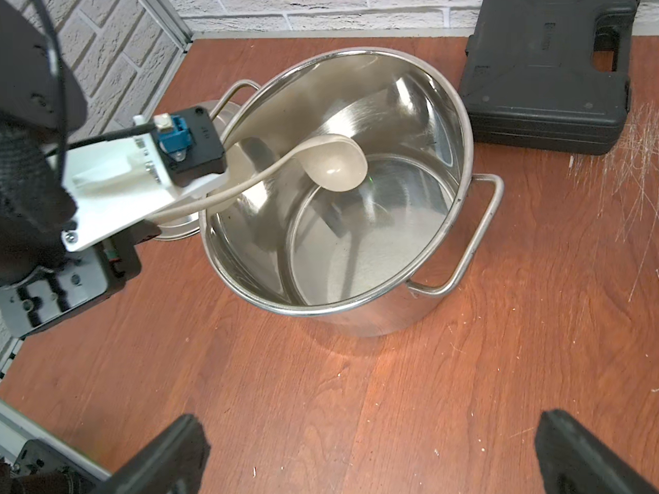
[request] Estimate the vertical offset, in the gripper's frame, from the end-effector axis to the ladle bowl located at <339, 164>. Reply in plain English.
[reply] For the arm to point straight at the ladle bowl located at <339, 164>, its up/down shift in gripper coordinates is 4 cm down.
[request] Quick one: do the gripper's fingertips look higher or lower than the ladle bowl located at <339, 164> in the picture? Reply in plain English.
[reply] The gripper's fingertips are lower in the picture.
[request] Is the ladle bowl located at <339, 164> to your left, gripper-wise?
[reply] yes
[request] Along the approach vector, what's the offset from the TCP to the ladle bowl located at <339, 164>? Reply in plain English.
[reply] The approach-axis offset between the TCP and the ladle bowl located at <339, 164> is 39 cm.
